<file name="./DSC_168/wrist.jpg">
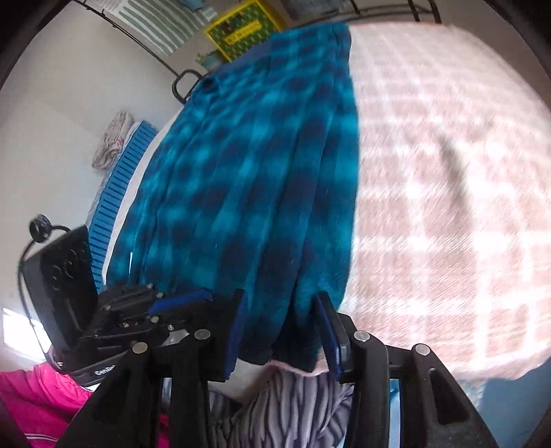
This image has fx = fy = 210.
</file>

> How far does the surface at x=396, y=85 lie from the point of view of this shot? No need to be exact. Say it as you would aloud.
One hundred sixty-seven millimetres.
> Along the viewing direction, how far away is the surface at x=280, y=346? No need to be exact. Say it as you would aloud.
One hundred thirty-four millimetres.
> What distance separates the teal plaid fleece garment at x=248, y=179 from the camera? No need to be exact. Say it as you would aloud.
One hundred ninety-two millimetres.
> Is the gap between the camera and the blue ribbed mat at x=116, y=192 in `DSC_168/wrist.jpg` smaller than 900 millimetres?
No.
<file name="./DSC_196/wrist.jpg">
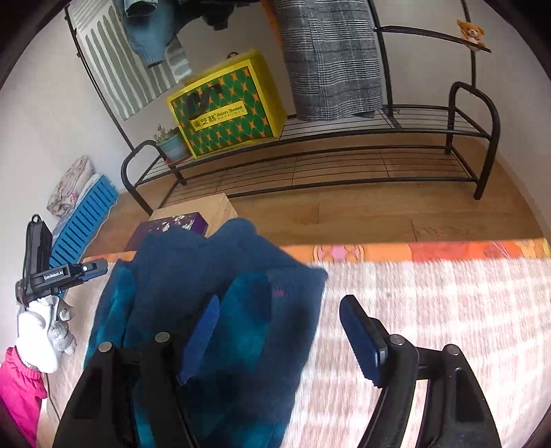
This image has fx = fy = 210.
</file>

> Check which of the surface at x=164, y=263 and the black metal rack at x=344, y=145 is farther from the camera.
The black metal rack at x=344, y=145.
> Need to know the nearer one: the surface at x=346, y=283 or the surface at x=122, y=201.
The surface at x=346, y=283.
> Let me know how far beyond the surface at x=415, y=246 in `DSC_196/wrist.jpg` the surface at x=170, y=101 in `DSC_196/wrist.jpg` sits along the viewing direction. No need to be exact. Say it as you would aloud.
Three hundred thirty-six millimetres.
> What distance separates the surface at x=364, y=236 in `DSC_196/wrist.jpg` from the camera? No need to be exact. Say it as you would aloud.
Six hundred three millimetres.
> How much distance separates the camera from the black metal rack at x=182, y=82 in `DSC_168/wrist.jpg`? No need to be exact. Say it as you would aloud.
One thousand three hundred fourteen millimetres.
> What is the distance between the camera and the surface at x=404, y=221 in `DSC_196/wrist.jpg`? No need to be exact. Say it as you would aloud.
Five hundred eighty-six millimetres.
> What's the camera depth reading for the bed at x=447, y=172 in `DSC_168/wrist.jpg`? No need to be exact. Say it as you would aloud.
One hundred seventeen millimetres.
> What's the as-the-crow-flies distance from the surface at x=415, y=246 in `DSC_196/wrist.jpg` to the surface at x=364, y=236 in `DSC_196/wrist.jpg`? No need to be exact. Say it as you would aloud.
Four hundred twenty-one millimetres.
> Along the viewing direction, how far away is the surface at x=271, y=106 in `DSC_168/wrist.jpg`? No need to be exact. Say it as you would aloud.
Two hundred nineteen millimetres.
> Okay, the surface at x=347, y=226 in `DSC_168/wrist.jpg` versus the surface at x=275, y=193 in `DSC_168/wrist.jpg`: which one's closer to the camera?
The surface at x=347, y=226 in `DSC_168/wrist.jpg`.
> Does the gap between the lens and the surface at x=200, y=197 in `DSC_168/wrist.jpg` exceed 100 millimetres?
Yes.
